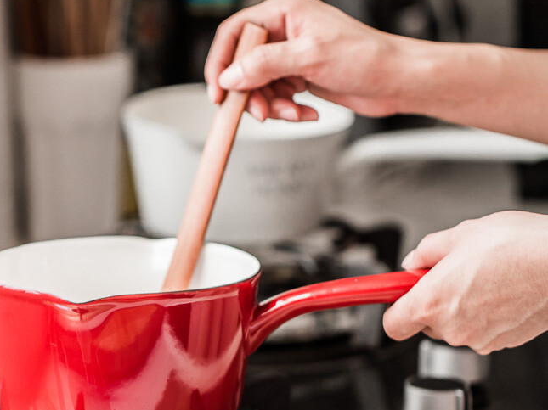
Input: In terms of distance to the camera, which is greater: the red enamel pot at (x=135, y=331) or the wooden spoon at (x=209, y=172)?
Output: wooden spoon
